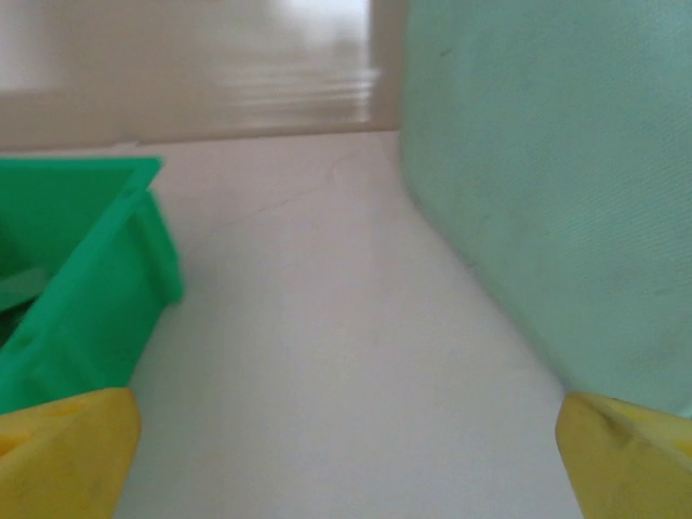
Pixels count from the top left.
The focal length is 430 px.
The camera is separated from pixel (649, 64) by 123 mm.
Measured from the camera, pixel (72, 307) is 161 mm away.
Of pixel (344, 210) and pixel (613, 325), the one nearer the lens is pixel (613, 325).
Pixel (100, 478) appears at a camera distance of 81 mm.
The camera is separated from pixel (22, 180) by 232 mm.
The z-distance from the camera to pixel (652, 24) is 119 mm.
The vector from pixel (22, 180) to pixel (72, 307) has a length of 120 mm.
